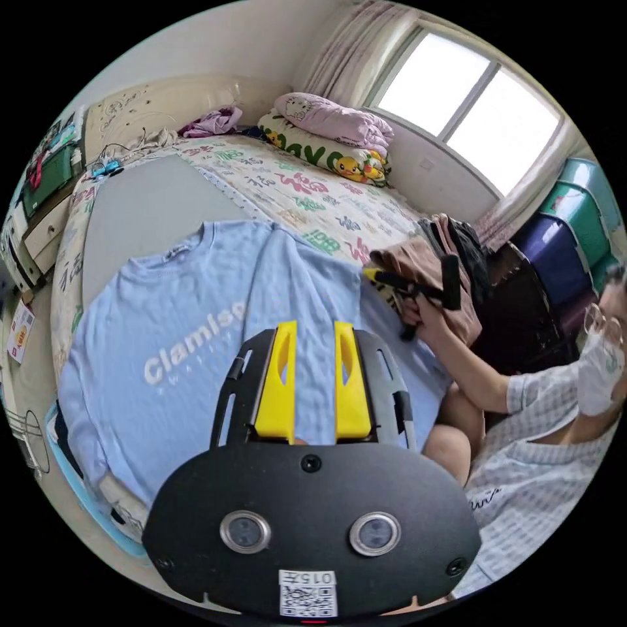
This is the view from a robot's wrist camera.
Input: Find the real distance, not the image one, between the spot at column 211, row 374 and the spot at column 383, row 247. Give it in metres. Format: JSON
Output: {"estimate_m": 0.609}
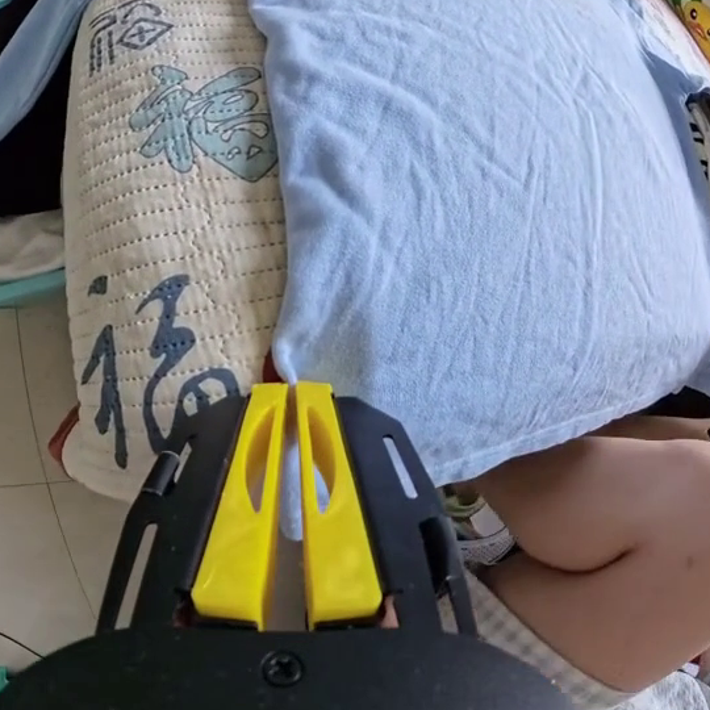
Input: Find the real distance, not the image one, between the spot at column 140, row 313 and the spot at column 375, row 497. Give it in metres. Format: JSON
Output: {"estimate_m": 0.147}
